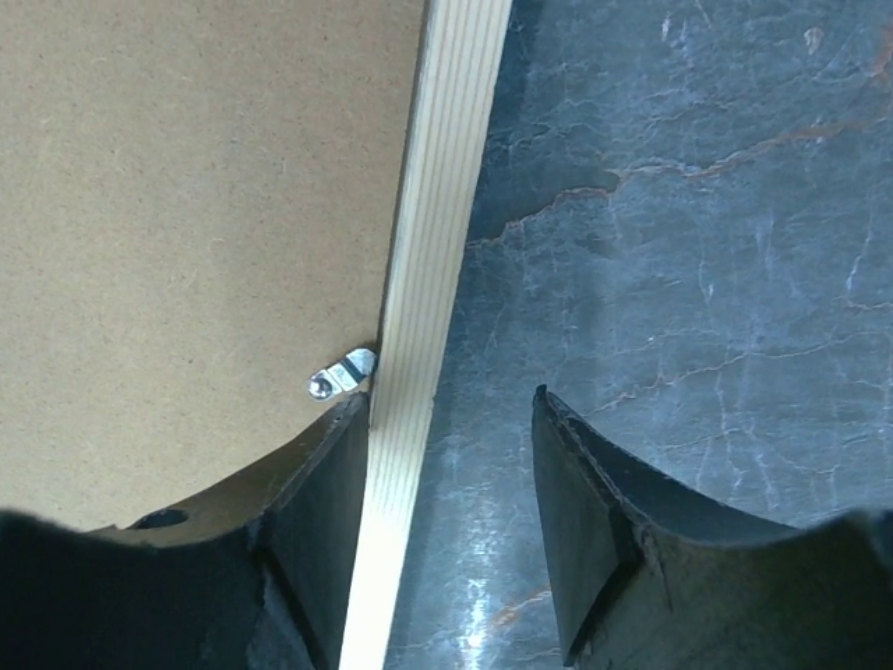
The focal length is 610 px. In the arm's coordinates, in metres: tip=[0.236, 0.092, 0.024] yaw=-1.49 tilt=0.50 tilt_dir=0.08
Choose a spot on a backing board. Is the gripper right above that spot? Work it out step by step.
Backing board: at (120, 210)
Going straight down, the gripper lands at: (450, 371)
Offset right in the image ≈ -0.076 m
Offset up in the image ≈ 0.046 m
Image right, in the arm's axes = (cos(yaw), sin(yaw)) = (cos(-1.49), sin(-1.49)) = (0.081, -0.997)
Image up, in the arm's axes = (-sin(yaw), cos(yaw)) = (0.997, 0.081)
Move = offset right × image right + offset up × image up = -0.076 × (0.081, -0.997) + 0.046 × (0.997, 0.081) = (0.040, 0.079) m
Target = tip + move = (0.236, 0.092) + (0.040, 0.079) = (0.276, 0.171) m
Distance to move = √(0.040² + 0.079²) = 0.089 m
Lined up (within 0.02 m)? 0.089 ≥ 0.02, so no
